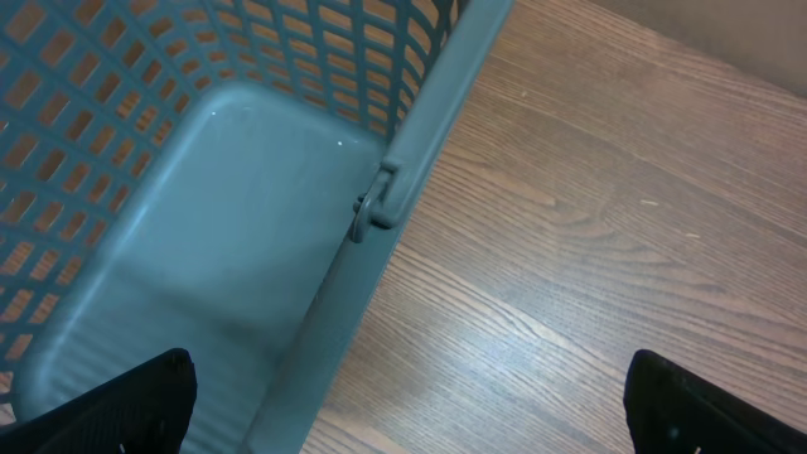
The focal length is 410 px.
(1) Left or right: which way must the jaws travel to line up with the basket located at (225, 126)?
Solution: left
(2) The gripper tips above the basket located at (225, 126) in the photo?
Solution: No.
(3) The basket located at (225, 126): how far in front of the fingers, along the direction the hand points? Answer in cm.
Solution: Close to 35.1 centimetres.
